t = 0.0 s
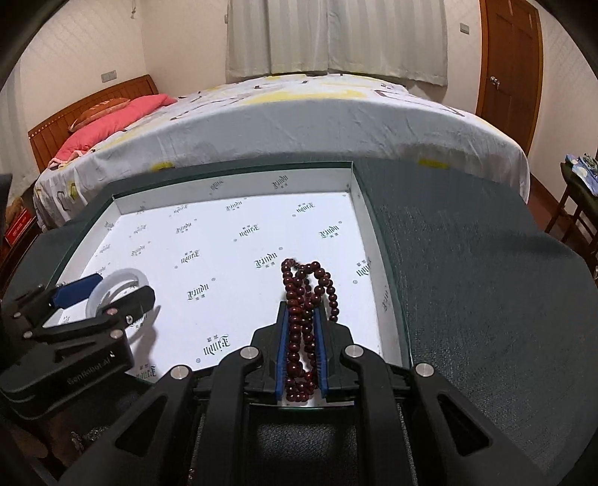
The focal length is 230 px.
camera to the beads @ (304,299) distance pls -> The beads @ (304,299) sits about 12.9 cm away.
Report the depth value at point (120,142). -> Somewhere near 44.9 cm.
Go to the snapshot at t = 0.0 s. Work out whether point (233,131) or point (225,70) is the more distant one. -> Point (225,70), by depth.
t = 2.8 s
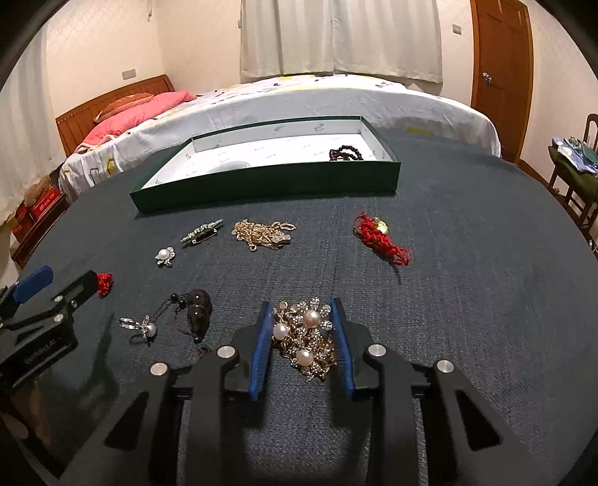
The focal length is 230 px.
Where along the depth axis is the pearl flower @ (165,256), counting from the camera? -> Depth: 18.1 cm.
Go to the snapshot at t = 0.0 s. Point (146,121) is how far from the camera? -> Its depth is about 71.4 cm.
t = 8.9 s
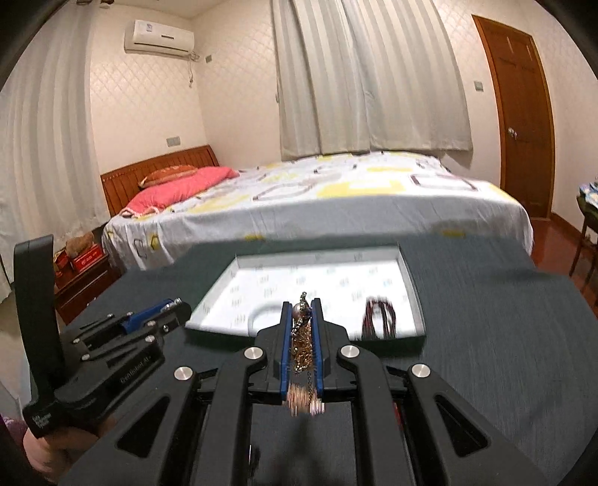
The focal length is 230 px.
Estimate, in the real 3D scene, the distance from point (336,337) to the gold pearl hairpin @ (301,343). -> My estimate is 3.0 cm.
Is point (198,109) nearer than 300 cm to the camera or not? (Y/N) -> Y
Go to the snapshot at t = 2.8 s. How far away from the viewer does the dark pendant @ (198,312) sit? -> I'd say 13.2 cm.
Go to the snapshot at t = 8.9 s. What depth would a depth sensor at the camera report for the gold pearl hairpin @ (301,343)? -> About 11.1 cm from the camera.
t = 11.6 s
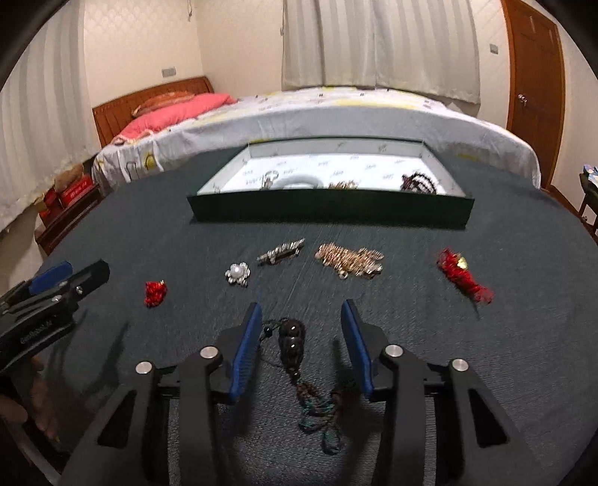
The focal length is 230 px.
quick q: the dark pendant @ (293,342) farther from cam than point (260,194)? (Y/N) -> N
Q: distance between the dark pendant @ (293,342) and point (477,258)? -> Looks like 18.2 cm.
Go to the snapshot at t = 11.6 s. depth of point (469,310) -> Looks like 13.4 cm.
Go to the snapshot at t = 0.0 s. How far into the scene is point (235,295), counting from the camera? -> It's about 15.7 cm away.
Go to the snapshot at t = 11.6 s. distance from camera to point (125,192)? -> Roughly 44.0 cm.
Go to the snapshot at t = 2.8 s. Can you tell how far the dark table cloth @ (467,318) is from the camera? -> Approximately 11.8 cm.
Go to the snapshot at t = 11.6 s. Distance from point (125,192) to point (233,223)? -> Approximately 43.5 cm.
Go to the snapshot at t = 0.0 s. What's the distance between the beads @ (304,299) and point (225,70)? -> 201.4 cm
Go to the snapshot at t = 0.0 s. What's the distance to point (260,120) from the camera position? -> It's 36.2 cm away.
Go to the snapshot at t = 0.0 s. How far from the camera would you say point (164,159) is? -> It's roughly 42.4 cm from the lens.
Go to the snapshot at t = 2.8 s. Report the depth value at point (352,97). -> Roughly 46.3 cm.
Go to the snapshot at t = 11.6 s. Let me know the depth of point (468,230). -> About 19.9 cm from the camera.
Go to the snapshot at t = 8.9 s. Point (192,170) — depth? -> 149.9 cm or so.
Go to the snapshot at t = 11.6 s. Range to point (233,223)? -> Point (233,223) sits about 25.1 cm away.
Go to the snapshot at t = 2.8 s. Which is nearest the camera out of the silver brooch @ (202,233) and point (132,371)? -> It's point (132,371).
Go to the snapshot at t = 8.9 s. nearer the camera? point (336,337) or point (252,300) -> Point (336,337), it seems.
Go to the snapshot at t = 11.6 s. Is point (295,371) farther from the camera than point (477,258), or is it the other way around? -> Point (477,258) is further away.
